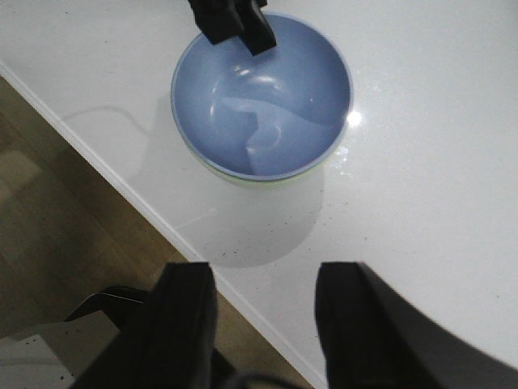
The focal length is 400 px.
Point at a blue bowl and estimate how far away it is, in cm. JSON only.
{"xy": [261, 117], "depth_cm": 34.9}
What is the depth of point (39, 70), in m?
0.40
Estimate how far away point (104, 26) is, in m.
0.42
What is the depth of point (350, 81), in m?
0.30
